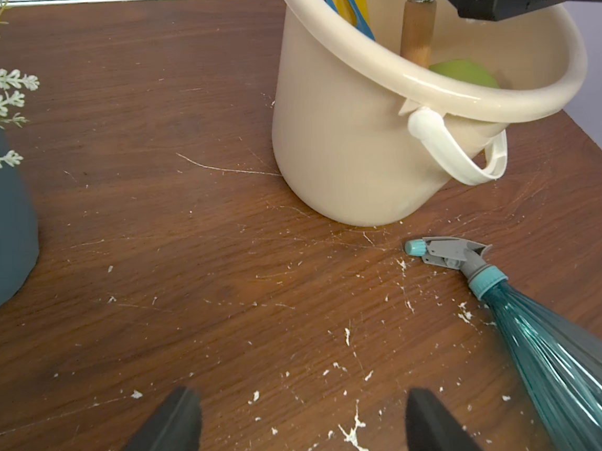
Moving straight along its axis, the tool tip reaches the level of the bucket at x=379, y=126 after 14.9 centimeters.
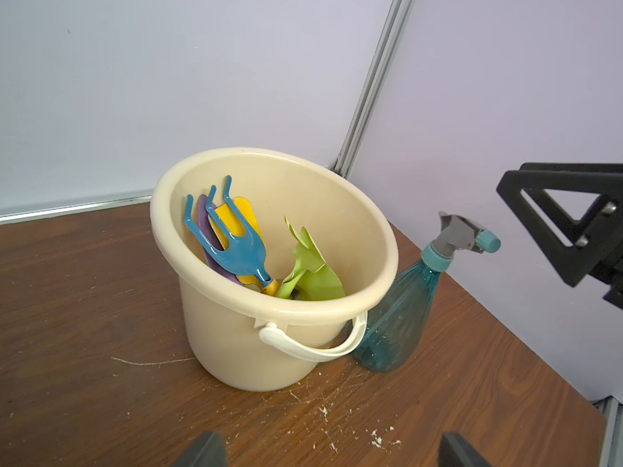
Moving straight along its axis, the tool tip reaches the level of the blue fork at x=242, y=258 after 21.2 centimeters.
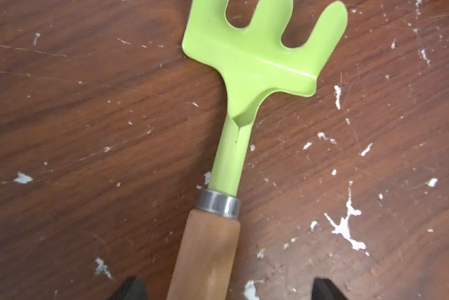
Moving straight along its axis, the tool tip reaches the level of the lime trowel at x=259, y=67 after 7.2 centimeters.
